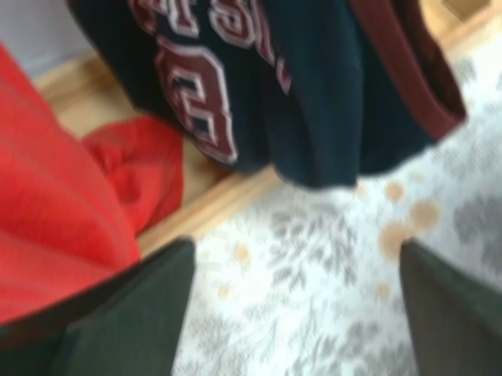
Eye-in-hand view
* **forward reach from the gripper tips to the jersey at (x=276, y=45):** 13.2 cm.
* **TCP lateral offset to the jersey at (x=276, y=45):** Left 1.2 cm.
